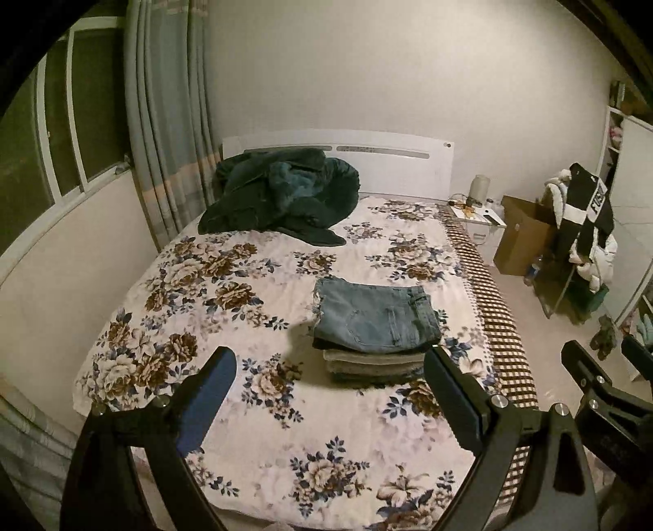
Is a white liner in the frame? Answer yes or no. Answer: no
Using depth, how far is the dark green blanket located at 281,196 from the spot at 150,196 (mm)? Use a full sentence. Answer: In the real scene, the dark green blanket located at 281,196 and the spot at 150,196 are separated by 849 mm, point to point.
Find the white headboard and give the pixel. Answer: 392,163
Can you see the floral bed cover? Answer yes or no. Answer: yes
